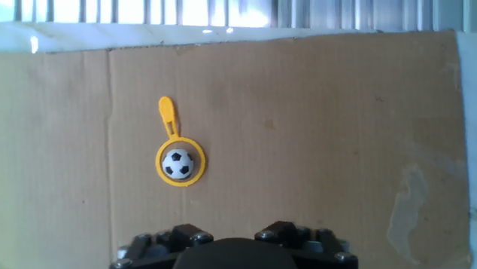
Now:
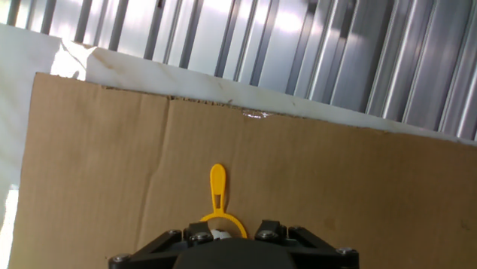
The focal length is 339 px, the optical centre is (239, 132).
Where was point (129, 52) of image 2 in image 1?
[65, 20]
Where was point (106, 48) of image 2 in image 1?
[44, 21]
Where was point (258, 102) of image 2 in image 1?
[186, 38]
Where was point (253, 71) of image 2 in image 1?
[176, 13]
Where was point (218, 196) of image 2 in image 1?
[170, 123]
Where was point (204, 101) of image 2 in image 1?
[139, 46]
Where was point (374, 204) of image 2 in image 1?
[301, 99]
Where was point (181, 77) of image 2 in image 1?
[115, 30]
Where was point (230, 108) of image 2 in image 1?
[163, 48]
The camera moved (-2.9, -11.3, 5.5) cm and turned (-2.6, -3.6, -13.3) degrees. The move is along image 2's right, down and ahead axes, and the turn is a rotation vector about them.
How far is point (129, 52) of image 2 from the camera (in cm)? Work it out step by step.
Same point in image 1: (65, 20)
Lens distortion: small
Corrected for the turn = (65, 20) rotated by (2.6, 3.6, 13.3) degrees = (120, -28)
Parallax in y = -28 - 52 = -80 px
Pixels from centre = -28 - 132 = -160 px
Depth = (focal length × move down - pixels from centre × move ahead) / parallax = (339 × (-11.3) - (-160) × 5.5) / (-80) = (-3830.7 - (-880)) / (-80) = -2950.7 / (-80) = 36.9 cm
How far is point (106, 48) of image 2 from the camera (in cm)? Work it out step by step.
Same point in image 1: (44, 21)
Lens distortion: small
Corrected for the turn = (44, 21) rotated by (2.6, 3.6, 13.3) degrees = (100, -32)
Parallax in y = -32 - 48 = -80 px
Pixels from centre = -32 - 132 = -164 px
Depth = (focal length × move down - pixels from centre × move ahead) / parallax = (339 × (-11.3) - (-164) × 5.5) / (-80) = (-3830.7 - (-902)) / (-80) = -2928.7 / (-80) = 36.6 cm
